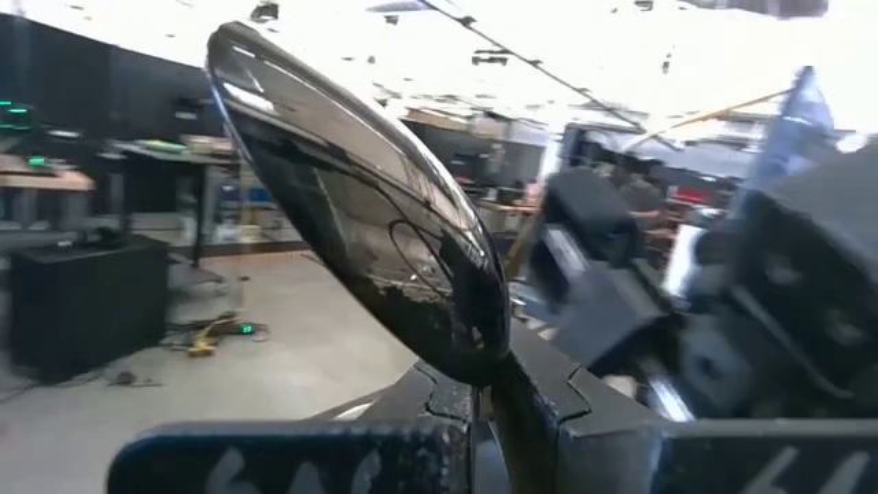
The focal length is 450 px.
Could you tell me whether the teal-handled spoon at (x=360, y=216) would fit into a gap 6 centimeters wide? (yes/no)

Yes

What is the real-world size of the teal-handled spoon at (x=360, y=216) at its longest? Answer in a sentence.

In real life, the teal-handled spoon at (x=360, y=216) is about 6.9 centimeters long.

